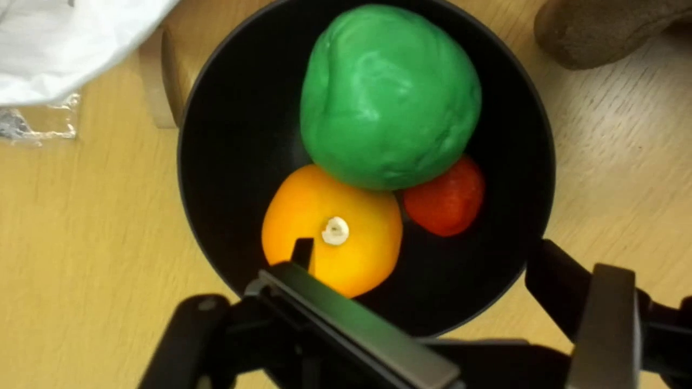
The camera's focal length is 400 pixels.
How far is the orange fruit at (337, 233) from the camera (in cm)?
21.3
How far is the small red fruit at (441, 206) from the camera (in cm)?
21.2
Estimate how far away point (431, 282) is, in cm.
22.7
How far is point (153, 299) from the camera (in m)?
0.304
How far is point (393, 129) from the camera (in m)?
0.143
